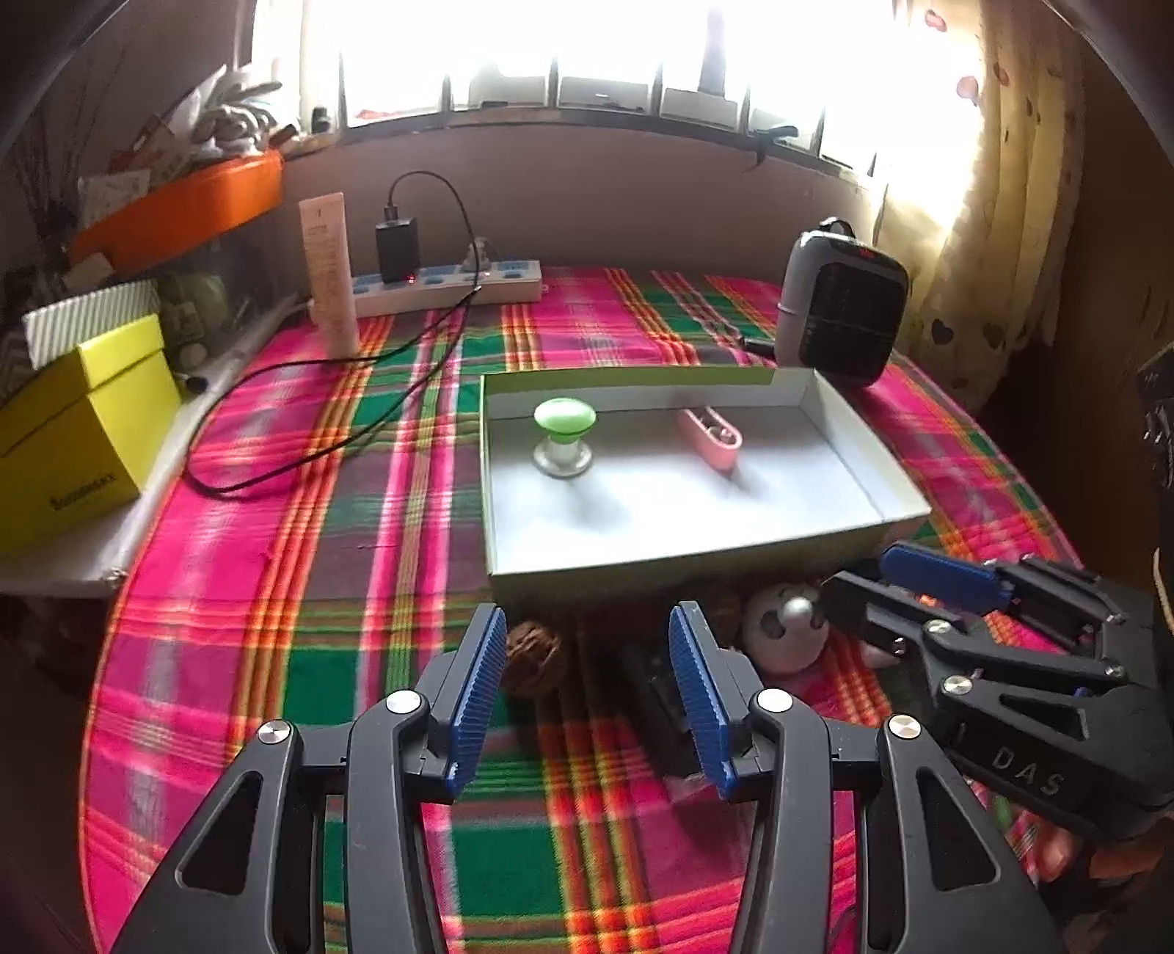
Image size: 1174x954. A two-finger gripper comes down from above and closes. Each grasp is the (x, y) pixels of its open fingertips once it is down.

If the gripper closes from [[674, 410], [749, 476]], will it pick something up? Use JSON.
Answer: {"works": false, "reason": "blocked"}

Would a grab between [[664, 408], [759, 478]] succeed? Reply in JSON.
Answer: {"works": false, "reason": "blocked"}

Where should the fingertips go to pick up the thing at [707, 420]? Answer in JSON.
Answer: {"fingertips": [[681, 451], [743, 454]]}

